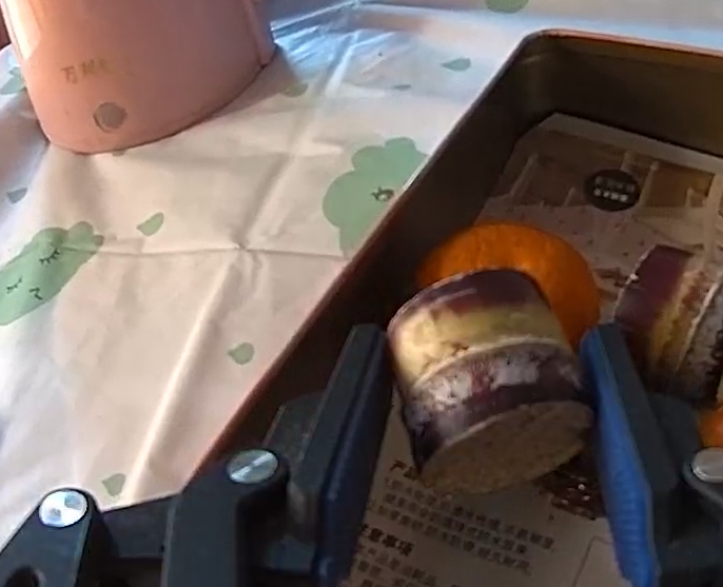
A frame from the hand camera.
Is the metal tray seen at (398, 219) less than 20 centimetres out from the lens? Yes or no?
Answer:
Yes.
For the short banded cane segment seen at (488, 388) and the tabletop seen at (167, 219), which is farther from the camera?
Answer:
The tabletop.
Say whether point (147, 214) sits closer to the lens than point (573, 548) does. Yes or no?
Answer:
No.
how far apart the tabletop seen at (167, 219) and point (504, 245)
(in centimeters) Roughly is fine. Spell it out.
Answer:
Fifteen centimetres.
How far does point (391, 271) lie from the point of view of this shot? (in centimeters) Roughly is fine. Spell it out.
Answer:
Sixteen centimetres.
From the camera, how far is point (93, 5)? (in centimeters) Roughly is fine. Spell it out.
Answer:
Twenty-five centimetres.
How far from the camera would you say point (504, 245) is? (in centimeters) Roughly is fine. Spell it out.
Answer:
Fifteen centimetres.
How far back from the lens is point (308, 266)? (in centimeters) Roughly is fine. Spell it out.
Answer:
Twenty-one centimetres.
